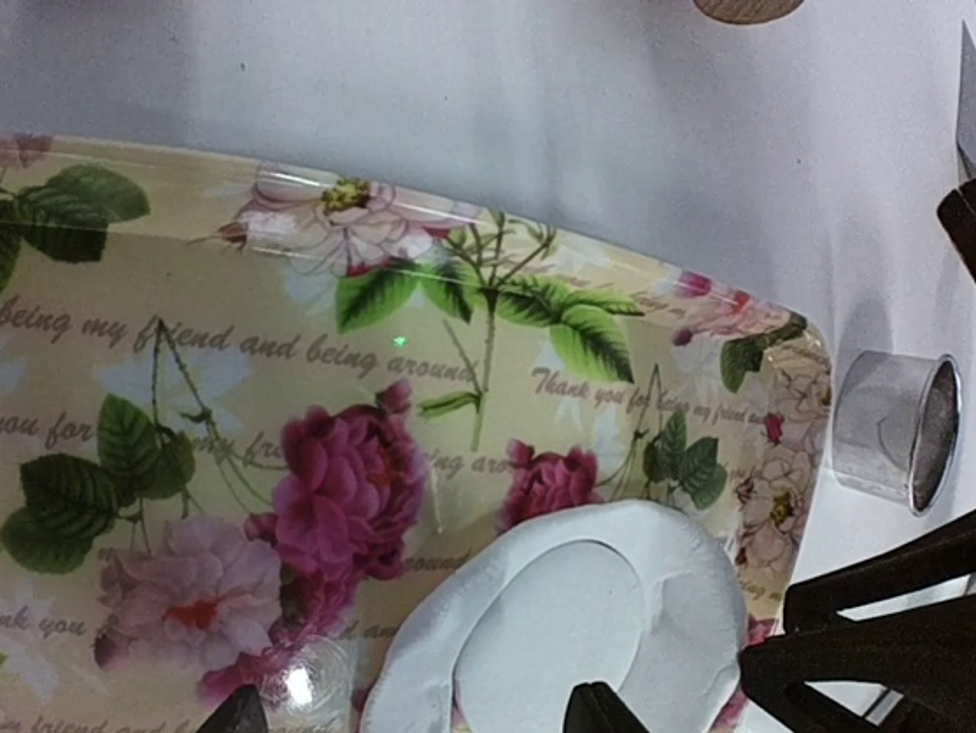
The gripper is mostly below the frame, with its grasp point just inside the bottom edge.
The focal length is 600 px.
How much more forward travel do the fingers need to be level with the flowered tray at (214, 404), in m?
Answer:
0.022 m
Do I correct left or right to get aligned with the flowered tray at (214, 404)?
Answer:
left
In the gripper's own frame, what's the up/down move from the current aim to the flowered tray at (214, 404), in m?
Answer:
up: 0.048 m
